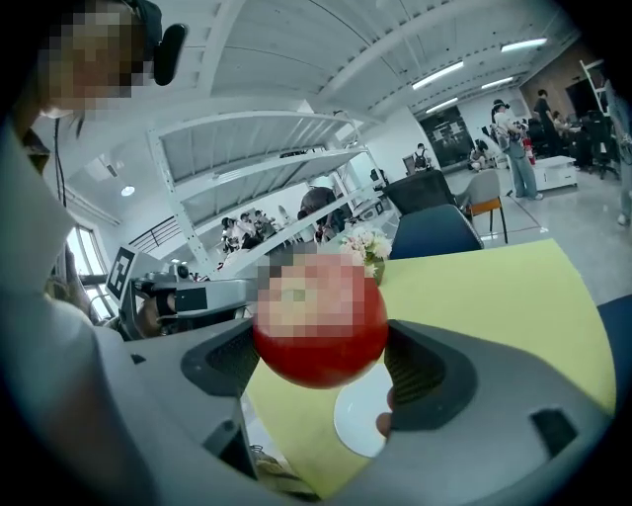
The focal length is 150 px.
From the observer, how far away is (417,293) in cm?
33.0

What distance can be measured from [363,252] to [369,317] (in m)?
0.33

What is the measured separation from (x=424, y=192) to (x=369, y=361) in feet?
3.68

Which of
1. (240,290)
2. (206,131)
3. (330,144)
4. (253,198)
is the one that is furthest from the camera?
(330,144)

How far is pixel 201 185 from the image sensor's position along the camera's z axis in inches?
22.88

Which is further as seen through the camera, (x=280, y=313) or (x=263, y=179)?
(x=263, y=179)

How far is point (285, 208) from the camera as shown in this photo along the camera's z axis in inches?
215.20

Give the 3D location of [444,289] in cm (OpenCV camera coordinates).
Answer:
(29.7, 9.9, 28.8)

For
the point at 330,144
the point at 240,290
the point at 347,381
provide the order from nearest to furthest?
the point at 347,381 → the point at 240,290 → the point at 330,144

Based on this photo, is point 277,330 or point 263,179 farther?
point 263,179

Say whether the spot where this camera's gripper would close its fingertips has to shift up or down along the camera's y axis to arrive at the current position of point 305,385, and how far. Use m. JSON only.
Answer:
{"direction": "down", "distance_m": 0.019}

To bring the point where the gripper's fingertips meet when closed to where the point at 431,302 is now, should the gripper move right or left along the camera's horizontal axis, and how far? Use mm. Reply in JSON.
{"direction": "right", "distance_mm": 258}

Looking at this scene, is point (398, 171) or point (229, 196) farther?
point (398, 171)

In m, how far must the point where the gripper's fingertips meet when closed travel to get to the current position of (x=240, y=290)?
0.07

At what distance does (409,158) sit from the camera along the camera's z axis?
3987 mm

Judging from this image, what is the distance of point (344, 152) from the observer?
1.29 m

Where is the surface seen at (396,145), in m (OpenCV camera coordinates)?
(2.520, -3.394, 4.053)

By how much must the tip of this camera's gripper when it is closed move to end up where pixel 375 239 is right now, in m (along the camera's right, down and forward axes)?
(0.155, -0.075, 0.277)

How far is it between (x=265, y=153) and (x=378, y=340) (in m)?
1.84

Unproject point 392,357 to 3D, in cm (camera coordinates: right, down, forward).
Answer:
(4.0, 6.1, 6.7)

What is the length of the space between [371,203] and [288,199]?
438.2 cm

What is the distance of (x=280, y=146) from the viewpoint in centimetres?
144.8

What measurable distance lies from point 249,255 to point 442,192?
3.939 ft

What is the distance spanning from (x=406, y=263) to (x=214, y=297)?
0.52 metres

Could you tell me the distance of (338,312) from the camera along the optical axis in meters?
0.06

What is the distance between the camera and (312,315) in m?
0.06

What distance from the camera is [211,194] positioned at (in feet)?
2.30
